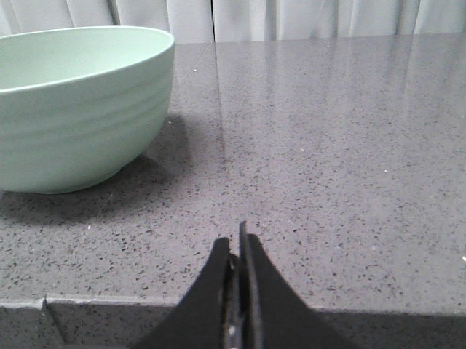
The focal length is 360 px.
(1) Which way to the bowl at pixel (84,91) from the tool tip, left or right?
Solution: Left
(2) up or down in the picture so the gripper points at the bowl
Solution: Up
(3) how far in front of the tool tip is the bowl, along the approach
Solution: 0.10m
